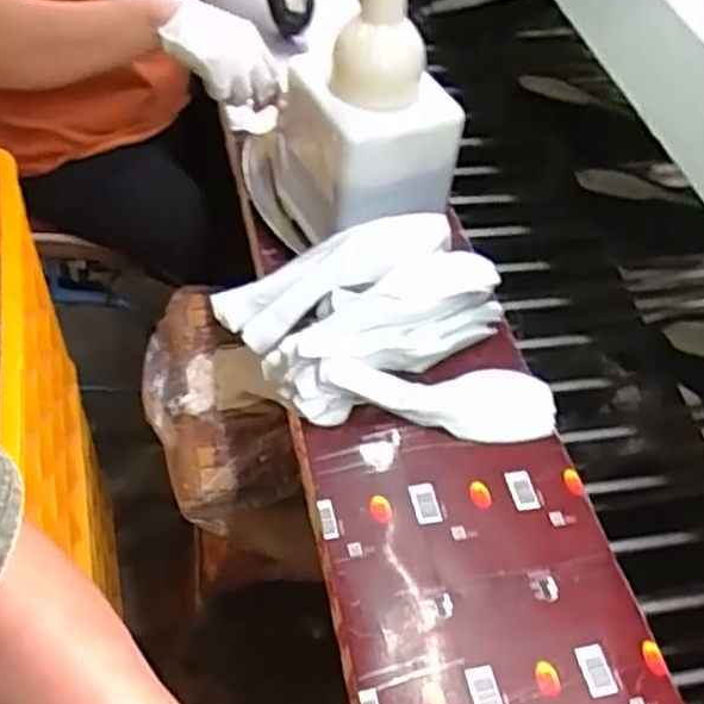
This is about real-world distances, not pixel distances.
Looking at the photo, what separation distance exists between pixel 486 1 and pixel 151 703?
51.03 inches

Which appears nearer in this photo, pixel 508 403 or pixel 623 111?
pixel 508 403

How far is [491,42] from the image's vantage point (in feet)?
4.692

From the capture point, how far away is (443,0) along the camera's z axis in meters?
1.384

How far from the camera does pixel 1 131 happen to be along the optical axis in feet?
3.766

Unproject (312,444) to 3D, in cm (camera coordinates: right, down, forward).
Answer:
(-3.7, 8.9, 73.9)

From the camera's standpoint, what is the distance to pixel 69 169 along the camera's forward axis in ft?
3.885

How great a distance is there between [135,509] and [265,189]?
77.8cm

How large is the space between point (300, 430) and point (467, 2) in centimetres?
94.2

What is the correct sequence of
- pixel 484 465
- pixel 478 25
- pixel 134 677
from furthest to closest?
pixel 478 25 → pixel 484 465 → pixel 134 677

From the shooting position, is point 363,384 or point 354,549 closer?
point 354,549

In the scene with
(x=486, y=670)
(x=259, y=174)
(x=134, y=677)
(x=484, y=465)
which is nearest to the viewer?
(x=134, y=677)

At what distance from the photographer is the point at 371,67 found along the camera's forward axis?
0.801 meters

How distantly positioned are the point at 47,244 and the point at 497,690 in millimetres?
986

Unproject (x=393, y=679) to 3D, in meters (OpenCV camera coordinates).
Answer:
(0.032, 0.251, 0.578)

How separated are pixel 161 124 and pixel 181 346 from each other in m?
0.369

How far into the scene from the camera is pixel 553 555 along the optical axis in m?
0.674

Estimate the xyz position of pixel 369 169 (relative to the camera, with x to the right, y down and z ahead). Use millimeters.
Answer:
(17, -175, 814)

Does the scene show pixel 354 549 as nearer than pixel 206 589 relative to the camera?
Yes

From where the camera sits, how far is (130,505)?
5.089 feet

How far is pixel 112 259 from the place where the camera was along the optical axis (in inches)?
51.54

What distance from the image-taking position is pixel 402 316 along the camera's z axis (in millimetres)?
777

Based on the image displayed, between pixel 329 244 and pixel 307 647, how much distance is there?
69.3 centimetres
